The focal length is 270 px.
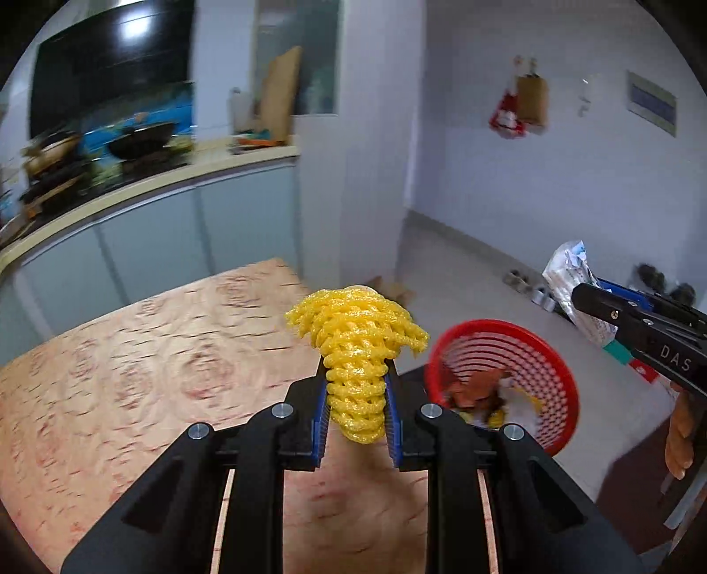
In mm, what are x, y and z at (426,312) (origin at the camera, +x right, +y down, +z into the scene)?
(384, 100, 1388)

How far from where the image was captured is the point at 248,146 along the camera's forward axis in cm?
86.5

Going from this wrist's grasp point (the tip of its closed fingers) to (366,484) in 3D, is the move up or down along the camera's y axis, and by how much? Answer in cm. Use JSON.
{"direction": "down", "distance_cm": 11.3}

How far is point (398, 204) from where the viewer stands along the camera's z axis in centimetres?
100.0

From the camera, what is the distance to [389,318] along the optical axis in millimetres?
110

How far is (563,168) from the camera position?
1193 millimetres

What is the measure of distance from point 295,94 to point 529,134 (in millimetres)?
1483

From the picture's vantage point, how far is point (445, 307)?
1.425m

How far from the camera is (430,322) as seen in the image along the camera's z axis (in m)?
1.328

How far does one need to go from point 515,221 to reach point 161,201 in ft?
6.653

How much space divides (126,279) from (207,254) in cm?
32.5

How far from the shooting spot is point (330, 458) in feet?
0.627

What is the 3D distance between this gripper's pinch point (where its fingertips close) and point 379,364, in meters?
0.030

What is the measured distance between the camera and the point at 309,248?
3.573ft

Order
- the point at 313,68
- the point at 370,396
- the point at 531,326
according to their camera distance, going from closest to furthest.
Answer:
the point at 370,396 < the point at 313,68 < the point at 531,326

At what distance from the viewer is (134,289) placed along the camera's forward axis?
0.723m

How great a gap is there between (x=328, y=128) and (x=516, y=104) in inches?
54.97

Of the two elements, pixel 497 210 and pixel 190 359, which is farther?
pixel 497 210

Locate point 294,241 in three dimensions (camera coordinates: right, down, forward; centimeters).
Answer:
(-24.6, -21.6, 110.7)

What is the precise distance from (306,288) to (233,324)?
0.370 feet

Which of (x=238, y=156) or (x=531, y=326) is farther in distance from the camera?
(x=531, y=326)

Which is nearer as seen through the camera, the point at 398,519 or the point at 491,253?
the point at 398,519

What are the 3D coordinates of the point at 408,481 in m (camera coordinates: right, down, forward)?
(0.044, 0.149, 0.175)

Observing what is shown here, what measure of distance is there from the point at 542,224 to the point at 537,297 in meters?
0.508

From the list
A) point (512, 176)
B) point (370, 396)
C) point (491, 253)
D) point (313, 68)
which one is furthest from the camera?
point (491, 253)

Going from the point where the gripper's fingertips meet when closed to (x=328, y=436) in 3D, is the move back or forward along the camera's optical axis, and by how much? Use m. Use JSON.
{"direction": "forward", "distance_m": 0.077}

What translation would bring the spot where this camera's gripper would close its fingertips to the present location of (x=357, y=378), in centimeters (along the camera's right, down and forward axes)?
(0.2, -0.3, -3.2)
